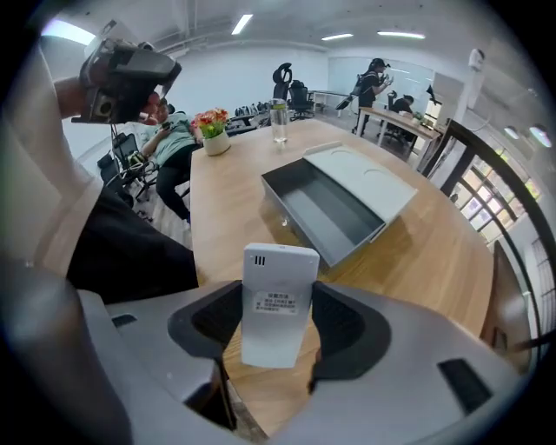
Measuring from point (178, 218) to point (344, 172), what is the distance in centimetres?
178.7

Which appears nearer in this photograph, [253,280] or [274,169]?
[253,280]

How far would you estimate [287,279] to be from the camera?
0.292 ft

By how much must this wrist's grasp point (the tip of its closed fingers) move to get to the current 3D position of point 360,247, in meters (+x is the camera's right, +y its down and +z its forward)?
(0.140, -0.009, 0.086)

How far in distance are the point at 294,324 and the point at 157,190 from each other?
1396 millimetres

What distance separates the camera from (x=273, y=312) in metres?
0.088

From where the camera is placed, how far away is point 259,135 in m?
0.603

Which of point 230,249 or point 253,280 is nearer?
point 253,280

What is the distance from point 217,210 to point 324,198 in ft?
0.862

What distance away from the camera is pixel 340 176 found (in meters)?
0.249

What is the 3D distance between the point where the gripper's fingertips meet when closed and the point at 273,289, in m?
0.018

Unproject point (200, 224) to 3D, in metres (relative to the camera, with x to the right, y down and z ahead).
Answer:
(-0.193, 0.011, 0.294)

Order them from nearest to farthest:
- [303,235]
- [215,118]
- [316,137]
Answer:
[303,235], [215,118], [316,137]

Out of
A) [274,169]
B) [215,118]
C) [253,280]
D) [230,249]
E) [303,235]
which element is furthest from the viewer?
[215,118]

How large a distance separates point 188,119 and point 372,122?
4924mm

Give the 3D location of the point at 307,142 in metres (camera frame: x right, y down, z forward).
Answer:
(0.125, -0.329, 0.506)

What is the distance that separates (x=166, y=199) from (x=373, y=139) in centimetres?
379.0

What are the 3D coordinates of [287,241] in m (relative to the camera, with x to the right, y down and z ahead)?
(0.018, 0.041, 0.250)

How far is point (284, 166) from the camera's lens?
296 millimetres

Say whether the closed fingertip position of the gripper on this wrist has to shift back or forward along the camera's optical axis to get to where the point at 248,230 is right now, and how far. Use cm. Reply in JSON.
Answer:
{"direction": "forward", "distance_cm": 16.6}

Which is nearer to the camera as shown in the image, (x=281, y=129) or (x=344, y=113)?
(x=281, y=129)

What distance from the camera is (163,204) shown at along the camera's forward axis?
1582 mm

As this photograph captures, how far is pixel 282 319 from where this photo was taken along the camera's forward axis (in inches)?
3.48

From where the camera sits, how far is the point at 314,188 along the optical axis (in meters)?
0.312

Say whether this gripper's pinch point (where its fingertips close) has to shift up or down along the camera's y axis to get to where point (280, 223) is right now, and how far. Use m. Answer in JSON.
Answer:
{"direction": "up", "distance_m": 0.045}

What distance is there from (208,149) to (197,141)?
857 millimetres

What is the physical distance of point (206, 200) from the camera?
0.343m
